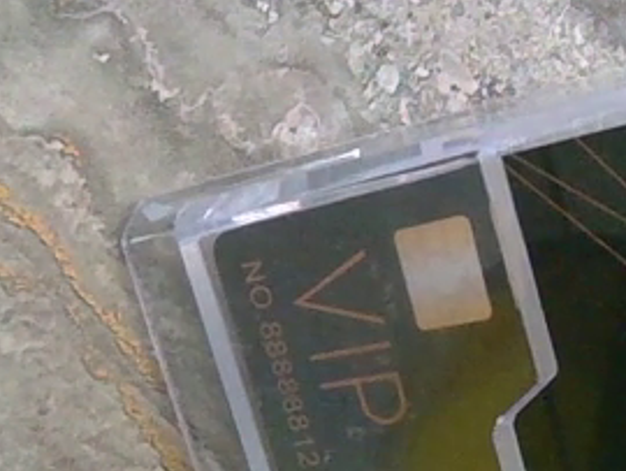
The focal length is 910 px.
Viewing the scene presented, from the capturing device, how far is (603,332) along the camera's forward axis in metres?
0.085

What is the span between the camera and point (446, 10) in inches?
5.45

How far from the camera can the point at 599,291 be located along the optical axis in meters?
0.085

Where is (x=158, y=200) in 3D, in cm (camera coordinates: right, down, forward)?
(-1.8, -0.4, 11.3)

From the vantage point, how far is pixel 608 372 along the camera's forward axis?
8.5 cm

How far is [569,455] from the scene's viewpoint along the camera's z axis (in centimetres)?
8.8

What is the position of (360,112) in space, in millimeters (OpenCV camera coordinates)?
(7, -17, 129)

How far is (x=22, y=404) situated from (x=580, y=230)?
6.3 cm

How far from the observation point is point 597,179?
8.5 centimetres

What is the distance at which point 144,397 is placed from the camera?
0.360 feet

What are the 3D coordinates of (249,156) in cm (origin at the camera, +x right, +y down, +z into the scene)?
(-0.8, -1.0, 12.0)

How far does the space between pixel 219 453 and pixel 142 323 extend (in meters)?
0.019

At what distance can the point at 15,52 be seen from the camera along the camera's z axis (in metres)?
0.106

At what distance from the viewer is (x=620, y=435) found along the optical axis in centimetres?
8.5

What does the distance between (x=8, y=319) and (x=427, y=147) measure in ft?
0.208

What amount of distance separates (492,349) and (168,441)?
0.044 meters
